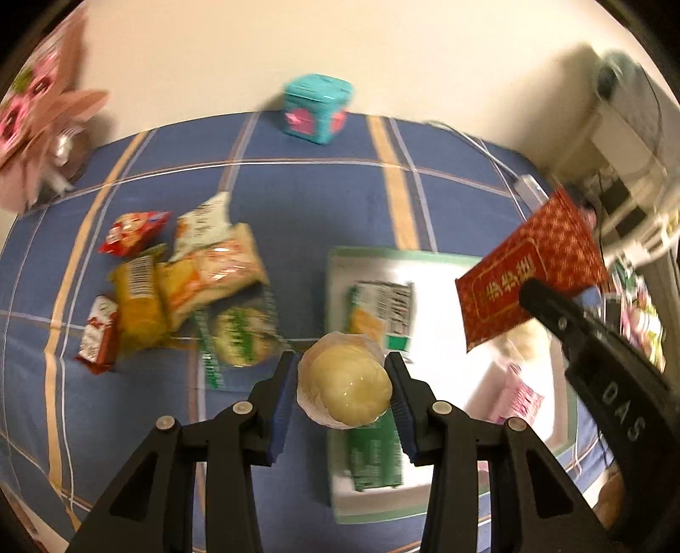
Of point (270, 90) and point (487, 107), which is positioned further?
point (487, 107)

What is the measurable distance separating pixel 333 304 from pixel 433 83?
42.1 cm

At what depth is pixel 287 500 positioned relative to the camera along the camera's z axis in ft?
0.535

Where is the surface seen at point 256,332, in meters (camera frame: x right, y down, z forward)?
(-0.066, 0.032, 0.199)

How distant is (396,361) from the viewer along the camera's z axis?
0.103 m

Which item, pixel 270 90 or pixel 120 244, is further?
pixel 270 90

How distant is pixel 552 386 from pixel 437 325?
19.1 cm

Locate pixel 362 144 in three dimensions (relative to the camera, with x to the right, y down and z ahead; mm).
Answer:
(34, -217, 338)

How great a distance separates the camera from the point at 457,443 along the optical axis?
0.192 ft

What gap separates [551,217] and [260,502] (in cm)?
28.8

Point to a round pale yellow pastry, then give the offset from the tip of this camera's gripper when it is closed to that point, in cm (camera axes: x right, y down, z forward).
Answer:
(346,385), offset (0.3, -0.3, -4.6)

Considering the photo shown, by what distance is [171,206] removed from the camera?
0.256m

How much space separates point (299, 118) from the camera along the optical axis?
0.979 feet

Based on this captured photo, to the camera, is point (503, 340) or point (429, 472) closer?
point (429, 472)

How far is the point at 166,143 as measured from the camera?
0.305 metres

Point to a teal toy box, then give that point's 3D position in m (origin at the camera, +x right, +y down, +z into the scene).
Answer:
[317, 108], at (-0.027, -0.233, 0.271)

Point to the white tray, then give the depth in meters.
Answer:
(335, 264), 0.238 meters

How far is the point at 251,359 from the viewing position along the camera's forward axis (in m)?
0.193

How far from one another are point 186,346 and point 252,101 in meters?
0.396

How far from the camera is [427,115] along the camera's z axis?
38.7cm

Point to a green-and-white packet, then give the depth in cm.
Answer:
(383,306), 21.3 cm

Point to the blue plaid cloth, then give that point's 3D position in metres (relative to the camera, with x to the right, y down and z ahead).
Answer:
[319, 203], at (-0.022, -0.098, 0.279)
